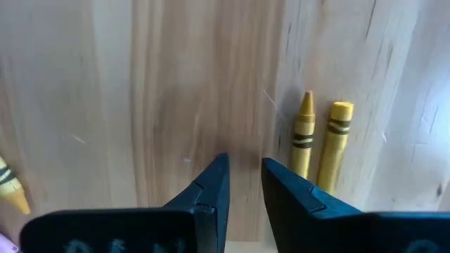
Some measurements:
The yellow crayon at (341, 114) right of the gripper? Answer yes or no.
Yes.
